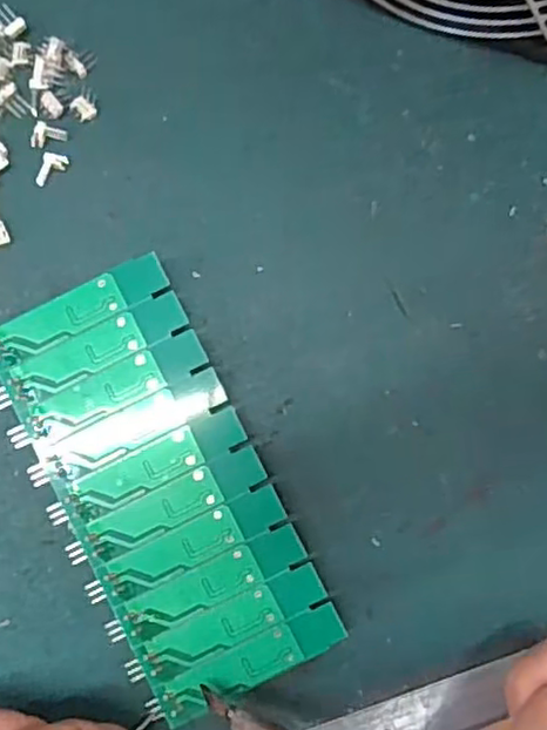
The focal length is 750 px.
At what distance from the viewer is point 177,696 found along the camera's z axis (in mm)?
233

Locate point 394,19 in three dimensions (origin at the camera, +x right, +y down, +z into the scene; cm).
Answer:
(4.4, -12.5, 28.1)

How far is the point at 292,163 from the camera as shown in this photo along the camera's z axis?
0.268 m

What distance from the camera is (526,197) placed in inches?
10.99

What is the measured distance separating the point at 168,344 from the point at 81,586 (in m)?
0.083

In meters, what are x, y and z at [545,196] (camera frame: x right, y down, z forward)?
(0.098, -0.061, 0.280)

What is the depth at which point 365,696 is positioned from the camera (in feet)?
0.813

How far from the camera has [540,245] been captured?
27.8cm

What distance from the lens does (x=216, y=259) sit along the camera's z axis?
0.262 meters

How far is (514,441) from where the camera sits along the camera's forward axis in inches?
10.50

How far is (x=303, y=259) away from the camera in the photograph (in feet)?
0.871

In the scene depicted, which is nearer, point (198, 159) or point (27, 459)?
point (27, 459)

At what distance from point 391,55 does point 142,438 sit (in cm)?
16.4

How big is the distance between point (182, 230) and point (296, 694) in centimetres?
16.2

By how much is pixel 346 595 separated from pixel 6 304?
0.150m

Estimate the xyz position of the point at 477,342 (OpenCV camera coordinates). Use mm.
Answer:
(72, -8, 271)

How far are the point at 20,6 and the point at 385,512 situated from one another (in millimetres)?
215

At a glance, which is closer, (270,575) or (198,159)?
(270,575)

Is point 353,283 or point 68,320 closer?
point 68,320

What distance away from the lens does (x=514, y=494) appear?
0.866 ft

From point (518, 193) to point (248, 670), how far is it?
19.1 centimetres
